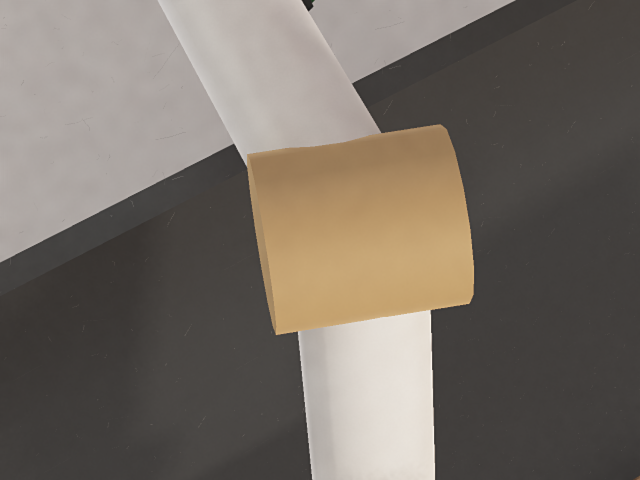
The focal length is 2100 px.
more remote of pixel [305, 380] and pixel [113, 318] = Pixel [113, 318]
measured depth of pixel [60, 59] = 8.6 ft
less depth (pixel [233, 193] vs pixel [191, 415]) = Pixel [233, 193]
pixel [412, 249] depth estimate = 3.1 ft
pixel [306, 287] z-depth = 3.1 ft
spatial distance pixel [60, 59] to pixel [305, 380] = 5.3 ft
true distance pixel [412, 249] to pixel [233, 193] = 1.1 ft
